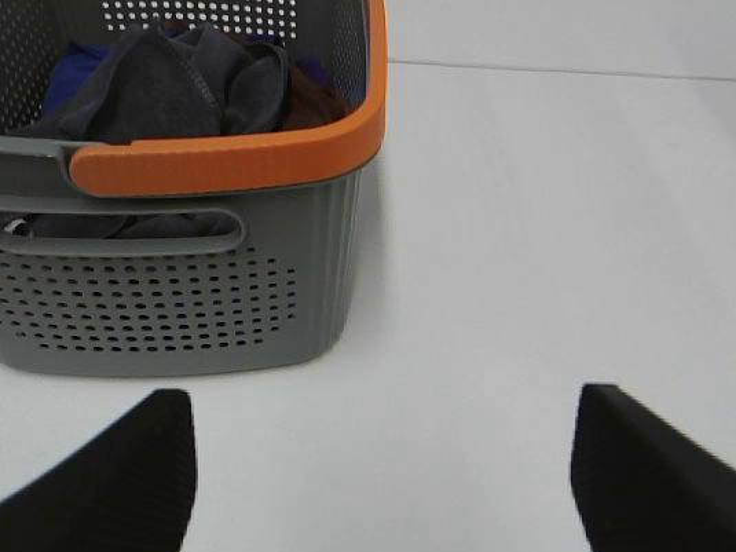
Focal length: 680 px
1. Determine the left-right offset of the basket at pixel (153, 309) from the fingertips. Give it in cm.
12.4 centimeters to the left
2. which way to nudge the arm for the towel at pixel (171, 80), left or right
left
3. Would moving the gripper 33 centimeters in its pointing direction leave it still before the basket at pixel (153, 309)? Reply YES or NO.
NO
